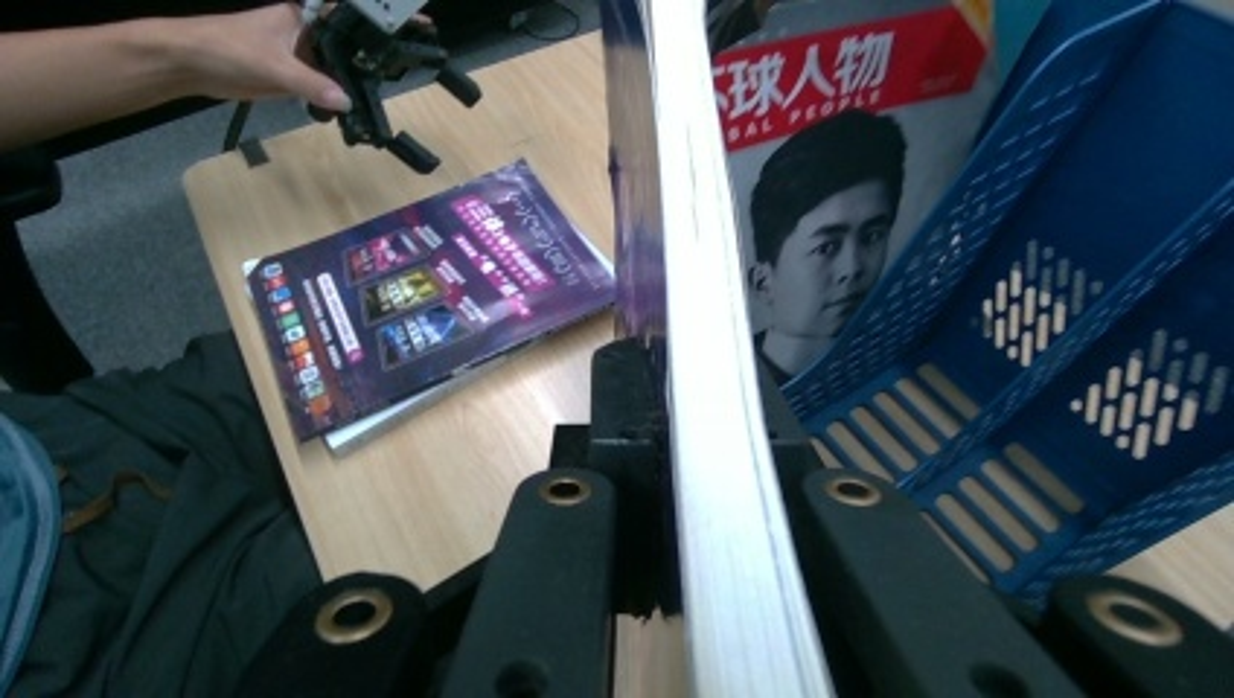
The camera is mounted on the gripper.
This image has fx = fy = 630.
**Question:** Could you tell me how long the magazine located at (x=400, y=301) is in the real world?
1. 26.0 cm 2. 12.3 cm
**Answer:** 1

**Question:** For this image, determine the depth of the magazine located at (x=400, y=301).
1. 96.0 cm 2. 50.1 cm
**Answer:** 2

